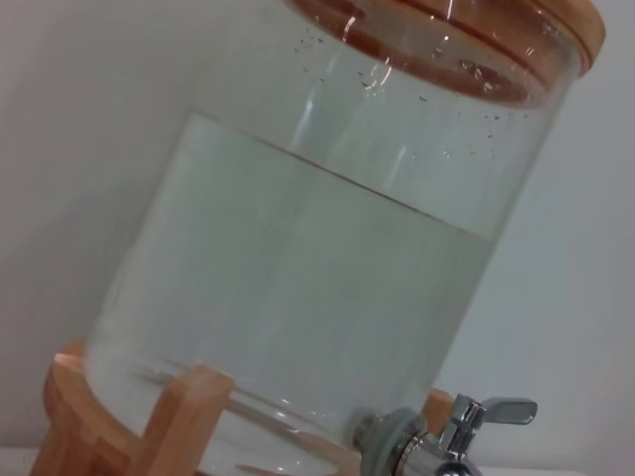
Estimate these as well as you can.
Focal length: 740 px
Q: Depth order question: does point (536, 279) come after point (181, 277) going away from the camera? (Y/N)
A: Y.
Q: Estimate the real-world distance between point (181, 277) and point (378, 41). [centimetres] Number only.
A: 11.8
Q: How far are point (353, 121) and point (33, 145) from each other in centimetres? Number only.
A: 20.3
